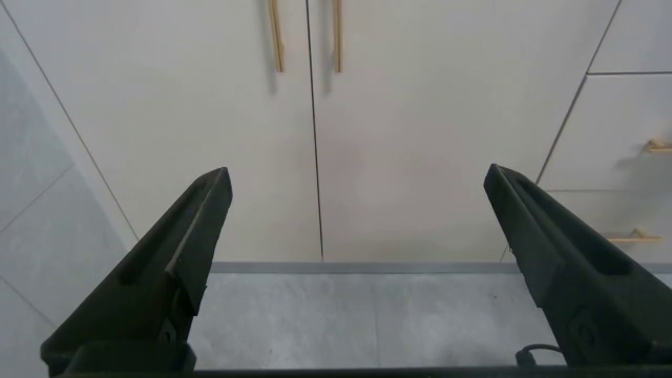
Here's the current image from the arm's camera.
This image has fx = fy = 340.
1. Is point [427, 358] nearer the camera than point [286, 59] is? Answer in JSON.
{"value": false}
